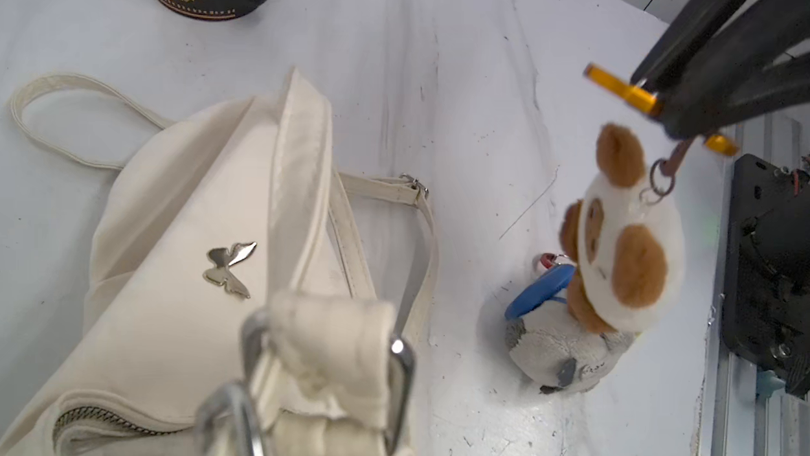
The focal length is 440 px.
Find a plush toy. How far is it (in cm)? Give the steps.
Location: (628, 236)
Edge pixels: (563, 249), (669, 304)
Apparent span = sqrt((669 - 563)^2 + (304 - 249)^2) = 119 px
Physical span: about 4.2 cm
Depth = focal length * physical span / apparent span = 440 * 4.2 / 119 = 15.5 cm
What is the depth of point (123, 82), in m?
0.32
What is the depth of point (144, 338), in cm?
19.1
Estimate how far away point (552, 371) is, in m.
0.25
